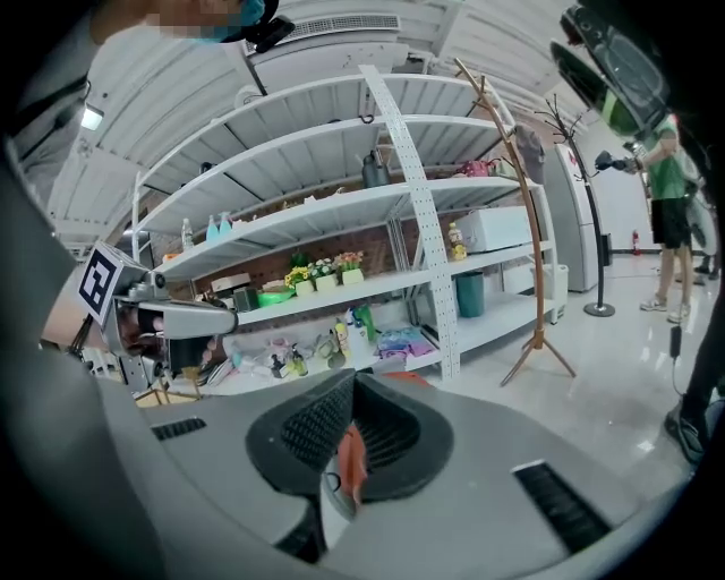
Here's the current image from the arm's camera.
What's the as-the-crow-flies distance from pixel (400, 370) to pixel (297, 358), in meters? Just the number. -> 0.633
What's the as-the-crow-flies distance from pixel (215, 365) to pixel (290, 318), in meters? Just the number. -> 0.706
What's the as-the-crow-flies distance from pixel (310, 322) to pixel (323, 224), in meters? Just the number. -> 0.812
What depth would a depth sensor at the camera report for pixel (297, 358), in meters? Just the number. -> 0.895
Say the depth of pixel (310, 322). In meters, please. Just the number. -> 1.441
Distance of pixel (323, 224) from camera < 0.6 m? -> Nope.
What's the camera depth reading for pixel (400, 370), in meters? Just the number. -> 0.493
distance from camera to pixel (215, 365), in meters? Just the number. -> 0.965
